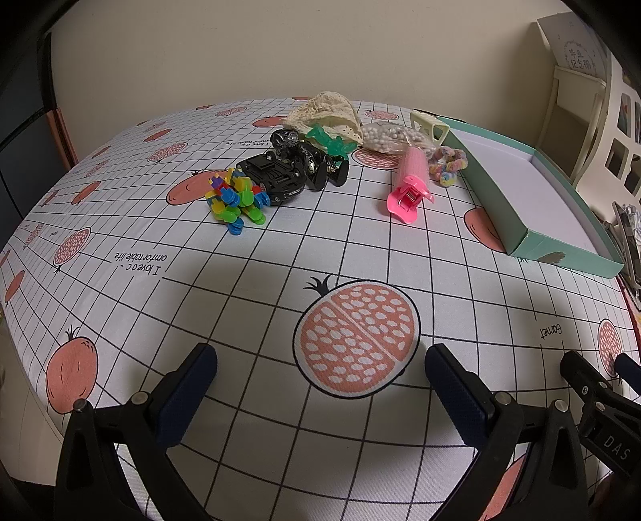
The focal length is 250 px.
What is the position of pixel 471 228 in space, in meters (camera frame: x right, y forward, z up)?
(0.127, 0.175, 0.040)

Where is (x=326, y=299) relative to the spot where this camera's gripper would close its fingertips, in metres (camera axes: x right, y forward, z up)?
(0.004, 0.004, 0.022)

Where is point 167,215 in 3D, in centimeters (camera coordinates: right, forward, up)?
(-14.0, 19.0, 5.6)

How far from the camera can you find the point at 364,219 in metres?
0.178

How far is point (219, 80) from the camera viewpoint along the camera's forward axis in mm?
504

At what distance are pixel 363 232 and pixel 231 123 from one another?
36.1 cm

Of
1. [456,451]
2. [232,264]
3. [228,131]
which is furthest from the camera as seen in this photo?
[228,131]

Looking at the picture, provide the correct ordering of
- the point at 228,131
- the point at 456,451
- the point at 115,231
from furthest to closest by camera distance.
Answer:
the point at 228,131 > the point at 115,231 > the point at 456,451

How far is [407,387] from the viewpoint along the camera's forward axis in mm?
103

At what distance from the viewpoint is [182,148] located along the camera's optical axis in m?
0.299

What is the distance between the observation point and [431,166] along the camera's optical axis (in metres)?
0.219

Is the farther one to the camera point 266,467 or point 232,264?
point 232,264

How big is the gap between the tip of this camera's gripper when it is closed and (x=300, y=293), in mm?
28

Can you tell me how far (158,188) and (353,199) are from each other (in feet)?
0.711

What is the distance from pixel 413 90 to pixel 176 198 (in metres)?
0.581

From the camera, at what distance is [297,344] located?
0.119 m

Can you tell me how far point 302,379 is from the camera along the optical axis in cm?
10.8

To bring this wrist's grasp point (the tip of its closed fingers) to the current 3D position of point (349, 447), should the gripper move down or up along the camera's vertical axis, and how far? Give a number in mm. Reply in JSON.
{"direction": "down", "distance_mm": 39}

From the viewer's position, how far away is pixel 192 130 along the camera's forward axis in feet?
1.193

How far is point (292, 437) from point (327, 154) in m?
0.214

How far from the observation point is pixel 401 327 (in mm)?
123

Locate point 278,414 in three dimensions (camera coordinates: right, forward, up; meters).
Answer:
(-0.018, 0.097, -0.062)

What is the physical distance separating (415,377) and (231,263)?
0.416 feet

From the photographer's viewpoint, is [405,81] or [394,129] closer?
[394,129]

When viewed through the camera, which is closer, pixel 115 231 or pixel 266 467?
pixel 266 467

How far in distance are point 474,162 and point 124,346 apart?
0.340 meters

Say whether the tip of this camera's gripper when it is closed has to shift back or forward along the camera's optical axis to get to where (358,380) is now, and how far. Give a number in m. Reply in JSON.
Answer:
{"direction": "back", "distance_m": 0.024}
